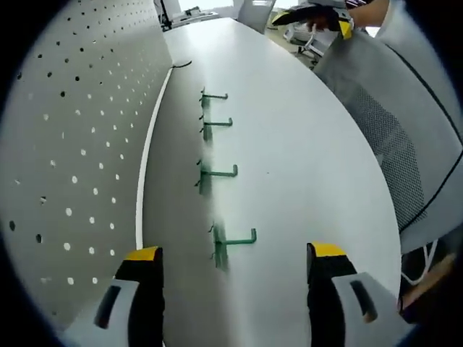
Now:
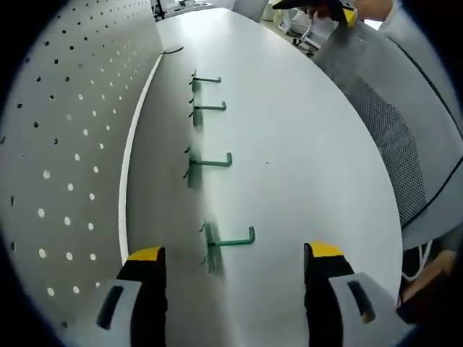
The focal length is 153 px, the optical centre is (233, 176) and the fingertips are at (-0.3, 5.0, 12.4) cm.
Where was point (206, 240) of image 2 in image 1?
[214, 239]
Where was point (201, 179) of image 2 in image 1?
[210, 187]
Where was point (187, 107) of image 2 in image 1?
[198, 122]
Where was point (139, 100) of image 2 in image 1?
[152, 115]
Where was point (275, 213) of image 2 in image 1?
[275, 217]
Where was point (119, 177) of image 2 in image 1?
[136, 185]
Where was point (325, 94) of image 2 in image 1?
[326, 106]
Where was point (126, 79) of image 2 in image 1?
[140, 94]
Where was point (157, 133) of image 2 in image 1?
[170, 146]
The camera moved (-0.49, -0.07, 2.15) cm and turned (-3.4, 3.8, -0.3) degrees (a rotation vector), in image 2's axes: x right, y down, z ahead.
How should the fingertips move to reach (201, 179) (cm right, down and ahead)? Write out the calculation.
In image 1: (210, 187)
Lens distortion: small
Without the rotation = (210, 187) rotated by (3.4, -3.8, 0.3) degrees = (200, 178)
Shift in x = 200 − 201 = -1 px, too small to triangulate
Depth ≈ 14.6 cm
Right of the camera = (x − centre x) × depth ÷ focal length = (201 − 233) × 14.6 ÷ 153 = -3.1 cm
Down from the camera = (y − centre y) × depth ÷ focal length = (179 − 176) × 14.6 ÷ 153 = 0.3 cm
Offset = (right, down, depth) − fingertips = (-3.1, 0.3, 14.6) − (-0.3, 5.0, 12.4) = (-2.8, -4.7, 2.2) cm
Between the fingers? no
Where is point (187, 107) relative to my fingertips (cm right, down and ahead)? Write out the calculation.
In image 1: (198, 122)
Lens distortion: small
Without the rotation = (198, 122) rotated by (3.4, -3.8, 0.3) degrees = (186, 110)
Shift in y = 110 − 107 = 3 px, too small to triangulate
Depth ≈ 18.4 cm
Right of the camera ≈ -6.1 cm
Down from the camera ≈ -9.3 cm
Offset = (right, down, depth) − fingertips = (-6.1, -9.3, 18.4) − (-0.3, 5.0, 12.4) = (-5.8, -14.3, 6.0) cm
Between the fingers? no
